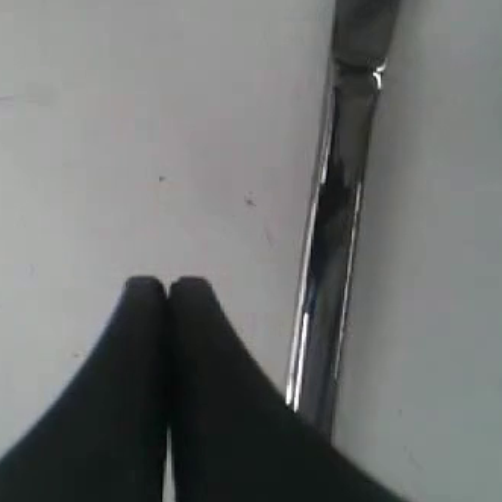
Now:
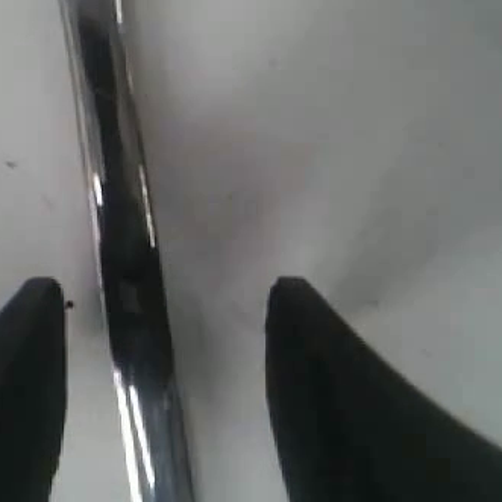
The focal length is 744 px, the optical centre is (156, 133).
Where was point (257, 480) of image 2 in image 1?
hidden
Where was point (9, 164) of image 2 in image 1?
[248, 201]
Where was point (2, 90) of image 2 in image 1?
[258, 142]
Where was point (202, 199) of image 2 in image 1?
[392, 267]
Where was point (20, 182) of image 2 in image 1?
[252, 216]
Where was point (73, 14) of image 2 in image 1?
[331, 98]
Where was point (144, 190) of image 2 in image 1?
[349, 248]
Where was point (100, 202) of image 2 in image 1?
[311, 248]
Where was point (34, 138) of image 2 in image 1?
[272, 185]
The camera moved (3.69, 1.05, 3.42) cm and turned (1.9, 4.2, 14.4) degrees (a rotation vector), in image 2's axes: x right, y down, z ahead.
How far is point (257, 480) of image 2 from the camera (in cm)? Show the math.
Same point in image 1: hidden, so can't triangulate
Estimated depth: about 13.3 cm
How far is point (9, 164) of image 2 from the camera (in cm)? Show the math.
Same point in image 1: (248, 201)
Lens distortion: small
Corrected for the turn = (248, 201) rotated by (-1.9, -4.2, -14.4) degrees = (211, 207)
Disparity in x = 211 - 9 = 202 px
Pixels from centre = 211 - 156 = 55 px
Depth = (focal length * move right - pixels from centre * move ahead) / disparity = (744 * 3.69 - 55 * 3.42) / 202 = (2745.36 - 188.1) / 202 = 2557.26 / 202 = 12.7 cm
